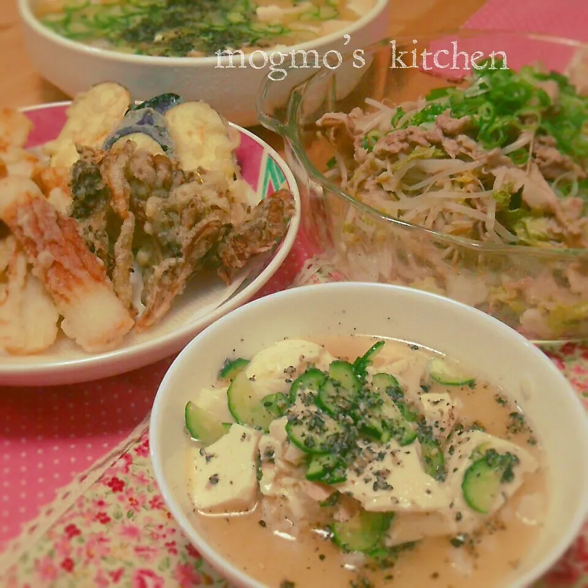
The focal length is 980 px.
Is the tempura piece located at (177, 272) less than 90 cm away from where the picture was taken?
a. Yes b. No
a
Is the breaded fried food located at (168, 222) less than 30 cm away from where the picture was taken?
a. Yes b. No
b
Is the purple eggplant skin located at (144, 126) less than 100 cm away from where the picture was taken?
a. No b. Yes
b
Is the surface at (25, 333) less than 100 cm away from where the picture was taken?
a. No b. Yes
b
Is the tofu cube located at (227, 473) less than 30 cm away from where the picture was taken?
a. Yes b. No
b
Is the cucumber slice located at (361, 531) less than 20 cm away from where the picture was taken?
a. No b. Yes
a
